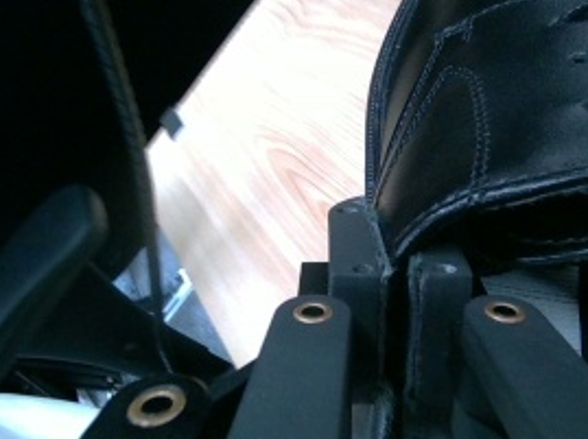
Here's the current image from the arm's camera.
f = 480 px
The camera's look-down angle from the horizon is 44°.
